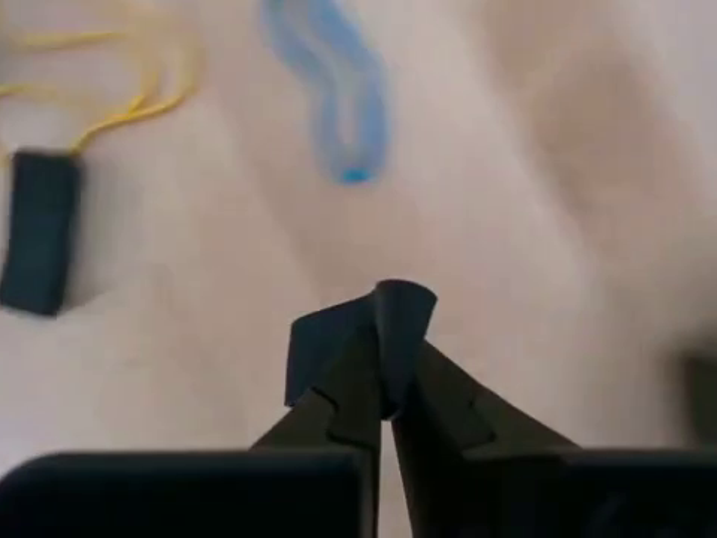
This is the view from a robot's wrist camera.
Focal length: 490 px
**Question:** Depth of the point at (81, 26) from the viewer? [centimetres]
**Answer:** 17.0cm.

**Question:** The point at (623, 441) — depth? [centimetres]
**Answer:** 18.3cm.

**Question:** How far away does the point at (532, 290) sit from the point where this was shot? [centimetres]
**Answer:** 17.9cm.

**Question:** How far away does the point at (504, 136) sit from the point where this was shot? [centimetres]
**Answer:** 17.5cm.

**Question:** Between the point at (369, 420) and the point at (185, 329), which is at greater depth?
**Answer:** The point at (185, 329).

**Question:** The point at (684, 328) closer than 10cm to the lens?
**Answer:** No.

